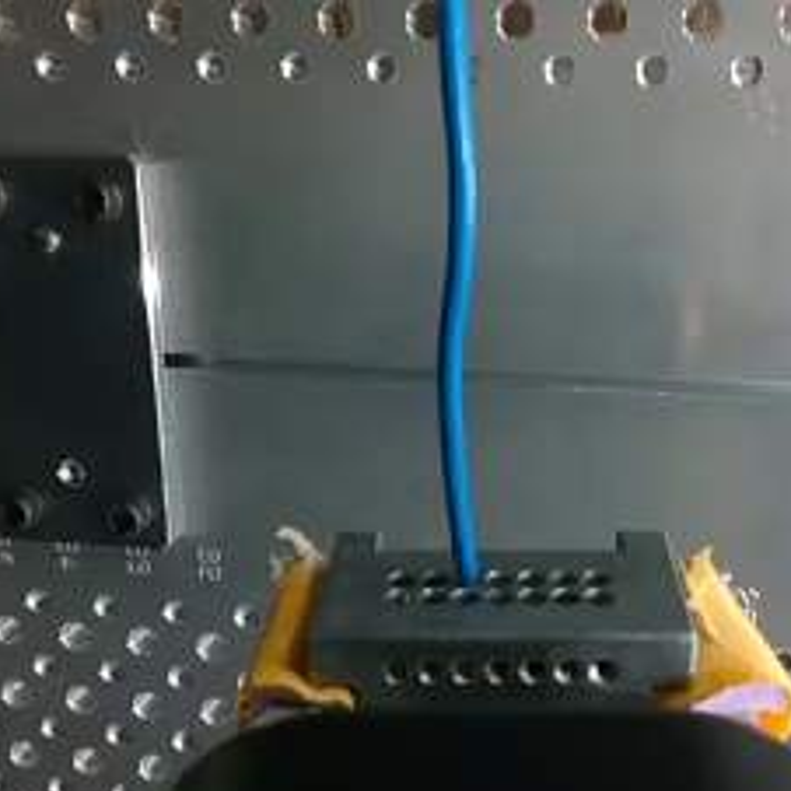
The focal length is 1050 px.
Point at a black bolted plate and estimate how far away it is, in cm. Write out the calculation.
Pixel: (57, 351)
Edge pixels: (46, 160), (69, 541)
Size in pixels = sqrt((69 - 46)**2 + (541 - 160)**2) = 382 px
Physical size ~ 9.7 cm
Depth = focal length * physical size / size in pixels = 1050 * 9.7 / 382 = 26.7 cm
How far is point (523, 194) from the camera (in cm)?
24.1
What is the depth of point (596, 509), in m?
0.26
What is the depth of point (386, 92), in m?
0.24
